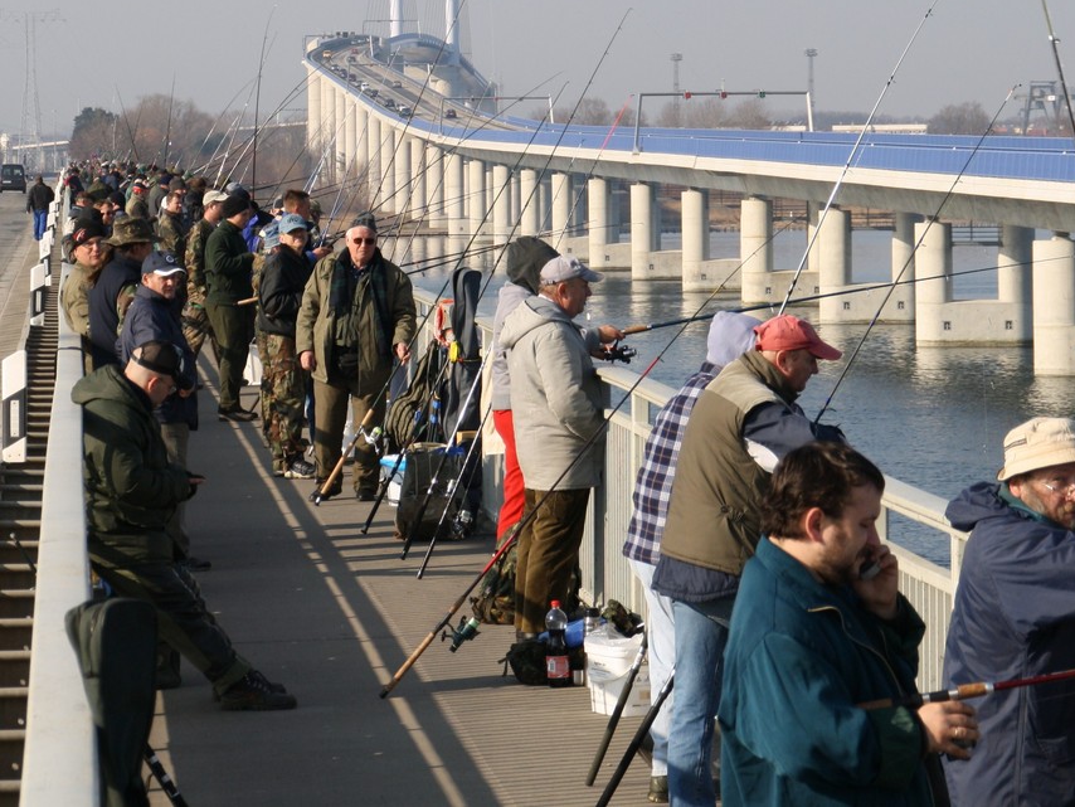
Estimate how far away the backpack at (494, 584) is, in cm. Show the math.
Edge pixels: (513, 542), (510, 625)
Actual size ≈ 32.0 cm
Apparent size = √((513 - 510)² + (625 - 542)²) = 83 px
Focal length ≈ 3390 px
Distance = focal length · actual size / apparent size = 3390 · 32.0 / 83 = 1307.0 cm
